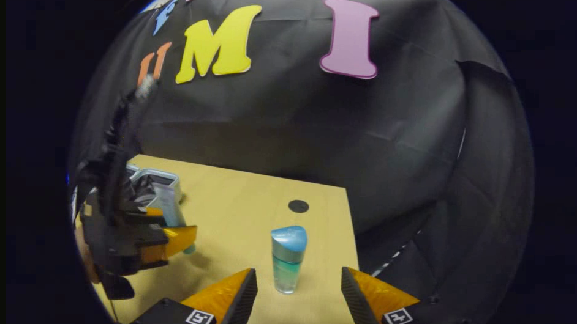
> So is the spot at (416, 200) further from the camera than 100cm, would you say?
No
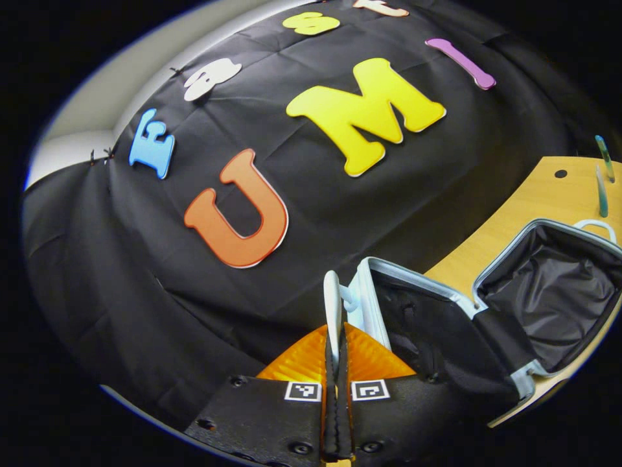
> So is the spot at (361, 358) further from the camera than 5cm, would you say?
Yes
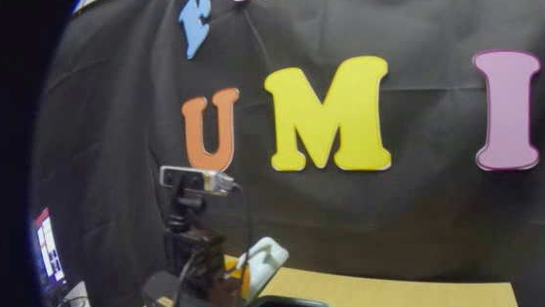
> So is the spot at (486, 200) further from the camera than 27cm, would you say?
Yes
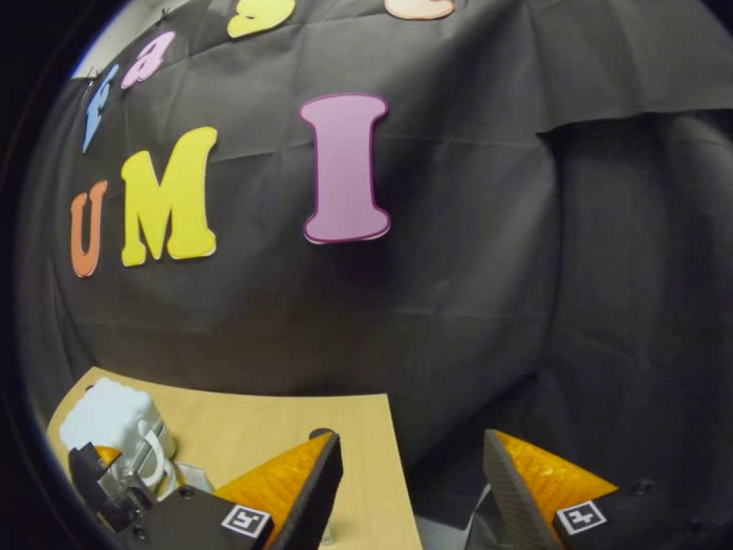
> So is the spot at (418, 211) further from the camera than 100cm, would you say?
No
